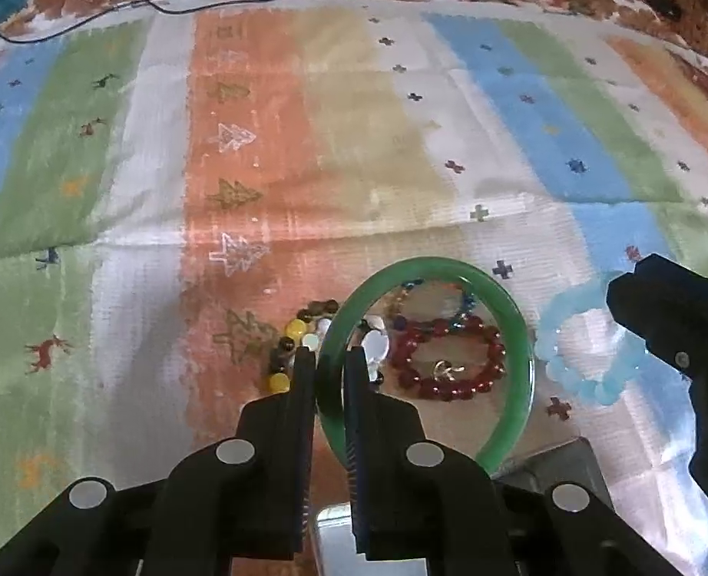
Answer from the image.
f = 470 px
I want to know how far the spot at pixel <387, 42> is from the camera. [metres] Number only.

0.520

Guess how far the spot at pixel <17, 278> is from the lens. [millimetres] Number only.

286

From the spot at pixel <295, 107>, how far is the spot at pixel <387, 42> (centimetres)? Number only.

18.4

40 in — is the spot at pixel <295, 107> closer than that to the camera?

yes

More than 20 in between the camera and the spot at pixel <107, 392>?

no

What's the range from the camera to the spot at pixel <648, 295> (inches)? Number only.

5.0

